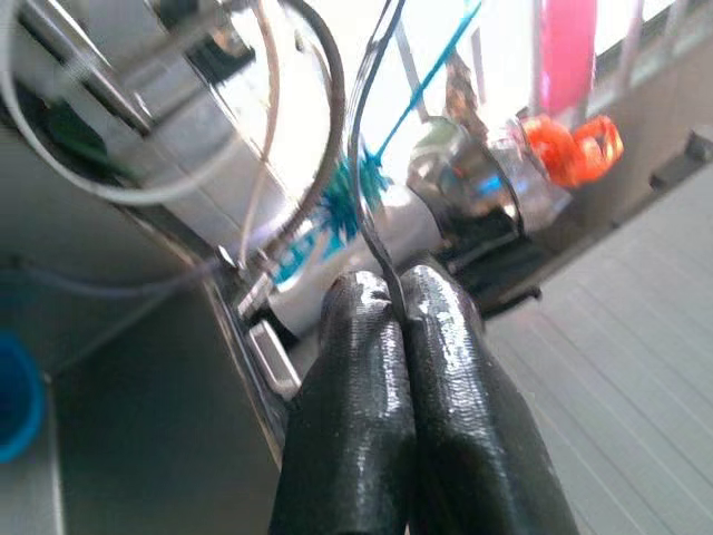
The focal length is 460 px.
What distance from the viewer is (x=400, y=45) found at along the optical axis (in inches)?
22.52

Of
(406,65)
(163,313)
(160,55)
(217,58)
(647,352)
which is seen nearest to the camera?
(160,55)

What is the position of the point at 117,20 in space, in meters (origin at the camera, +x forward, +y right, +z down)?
(0.366, -0.203, -0.204)

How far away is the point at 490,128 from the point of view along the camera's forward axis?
1.807ft

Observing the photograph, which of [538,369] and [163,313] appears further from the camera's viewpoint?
[538,369]

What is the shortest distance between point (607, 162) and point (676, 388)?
0.358 metres

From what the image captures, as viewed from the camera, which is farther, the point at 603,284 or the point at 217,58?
the point at 603,284

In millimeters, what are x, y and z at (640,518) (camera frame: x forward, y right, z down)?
(593, 382, 346)

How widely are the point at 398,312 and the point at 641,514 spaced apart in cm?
72.5

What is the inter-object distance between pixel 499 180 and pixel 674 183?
441mm

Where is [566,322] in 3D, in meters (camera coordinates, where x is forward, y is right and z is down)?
(0.734, 0.347, 0.097)

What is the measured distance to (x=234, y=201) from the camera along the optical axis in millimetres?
536

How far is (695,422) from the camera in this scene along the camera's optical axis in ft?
2.051

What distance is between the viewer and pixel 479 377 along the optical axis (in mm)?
61

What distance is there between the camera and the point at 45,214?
14.96 inches

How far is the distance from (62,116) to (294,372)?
313mm

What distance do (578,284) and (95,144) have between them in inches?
28.70

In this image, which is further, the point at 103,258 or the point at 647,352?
the point at 647,352

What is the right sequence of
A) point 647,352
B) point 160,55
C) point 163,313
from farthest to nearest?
1. point 647,352
2. point 163,313
3. point 160,55

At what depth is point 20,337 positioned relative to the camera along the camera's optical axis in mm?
446

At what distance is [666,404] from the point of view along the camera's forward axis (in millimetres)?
646

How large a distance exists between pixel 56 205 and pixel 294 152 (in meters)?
0.286

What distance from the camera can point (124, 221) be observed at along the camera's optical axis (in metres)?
0.423
